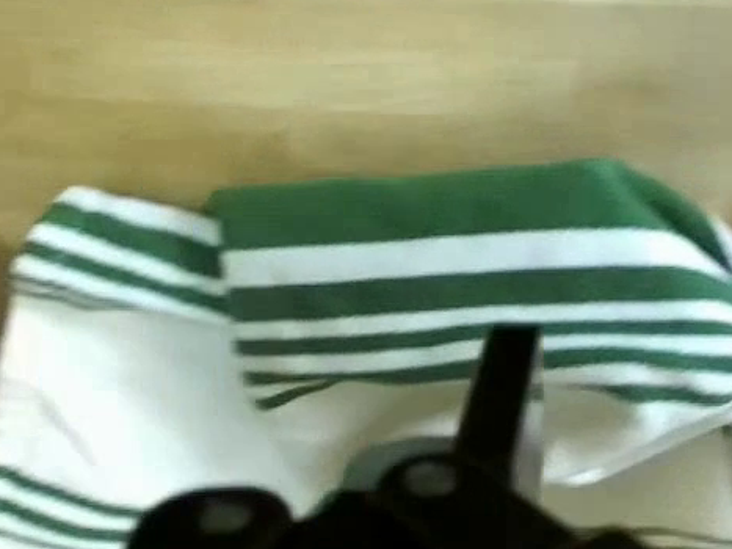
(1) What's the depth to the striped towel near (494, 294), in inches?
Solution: 14in
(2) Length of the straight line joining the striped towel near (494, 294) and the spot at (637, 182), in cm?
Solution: 6cm
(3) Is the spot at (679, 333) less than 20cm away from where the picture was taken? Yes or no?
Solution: no
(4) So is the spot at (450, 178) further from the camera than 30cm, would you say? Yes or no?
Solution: yes
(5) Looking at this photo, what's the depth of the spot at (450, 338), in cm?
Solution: 37cm
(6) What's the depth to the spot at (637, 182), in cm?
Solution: 38cm
